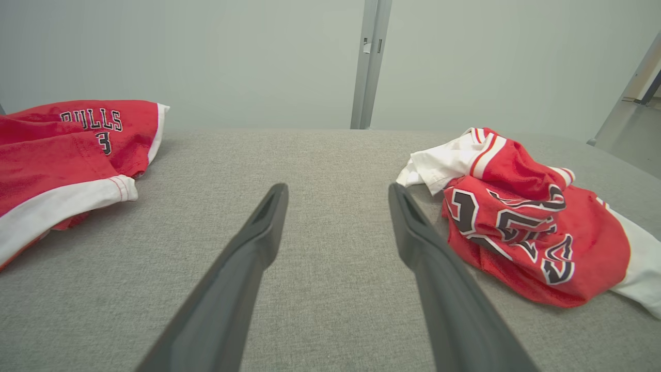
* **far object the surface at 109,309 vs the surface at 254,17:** The surface at 254,17.
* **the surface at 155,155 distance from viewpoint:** 35 centimetres.
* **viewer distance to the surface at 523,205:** 20 centimetres.
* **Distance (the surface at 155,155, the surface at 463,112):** 87 centimetres.
